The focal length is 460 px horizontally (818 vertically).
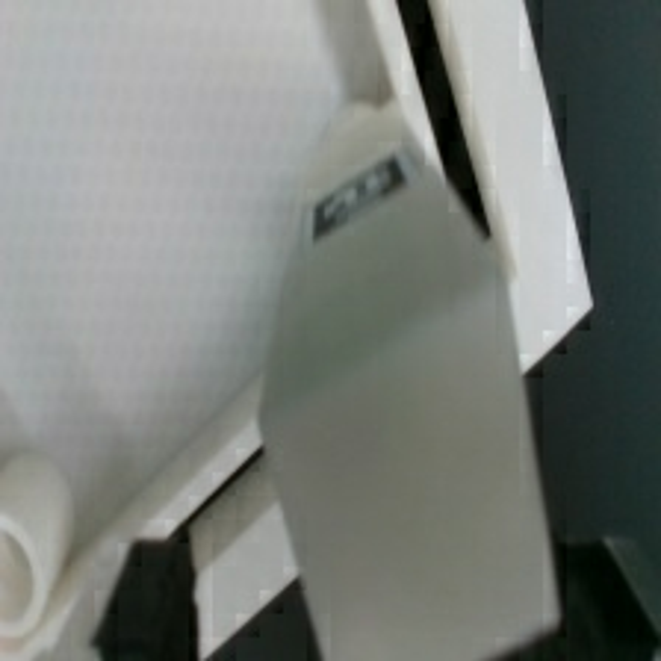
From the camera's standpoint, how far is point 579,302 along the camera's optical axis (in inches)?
6.37

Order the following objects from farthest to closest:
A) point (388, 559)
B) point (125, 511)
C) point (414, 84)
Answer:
point (125, 511), point (414, 84), point (388, 559)

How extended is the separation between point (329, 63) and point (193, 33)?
0.049 metres

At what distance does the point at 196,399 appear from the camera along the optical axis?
0.196 metres

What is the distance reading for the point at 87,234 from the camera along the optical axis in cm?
18.1

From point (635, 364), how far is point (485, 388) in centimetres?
15.5

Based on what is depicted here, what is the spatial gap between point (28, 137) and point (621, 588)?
0.650 ft

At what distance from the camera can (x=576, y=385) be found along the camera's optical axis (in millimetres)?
197

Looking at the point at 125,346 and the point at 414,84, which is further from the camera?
the point at 125,346

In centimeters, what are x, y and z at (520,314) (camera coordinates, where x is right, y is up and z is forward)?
(6.4, 0.2, 16.2)

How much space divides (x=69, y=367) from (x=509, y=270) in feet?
0.567

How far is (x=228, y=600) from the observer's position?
7.18 inches

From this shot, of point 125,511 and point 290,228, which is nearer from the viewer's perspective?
point 290,228

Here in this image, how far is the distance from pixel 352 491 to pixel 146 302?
5.26 inches

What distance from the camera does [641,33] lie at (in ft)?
0.557

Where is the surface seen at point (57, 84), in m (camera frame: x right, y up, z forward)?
(-0.101, 0.049, 0.170)

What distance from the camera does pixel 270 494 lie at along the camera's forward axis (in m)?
0.177

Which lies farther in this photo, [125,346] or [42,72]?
[125,346]

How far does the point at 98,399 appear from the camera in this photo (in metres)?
0.195

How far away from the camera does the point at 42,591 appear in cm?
18.4

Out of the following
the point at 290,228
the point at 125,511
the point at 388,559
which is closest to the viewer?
the point at 388,559

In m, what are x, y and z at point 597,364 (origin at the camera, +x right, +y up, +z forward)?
(0.110, -0.009, 0.196)
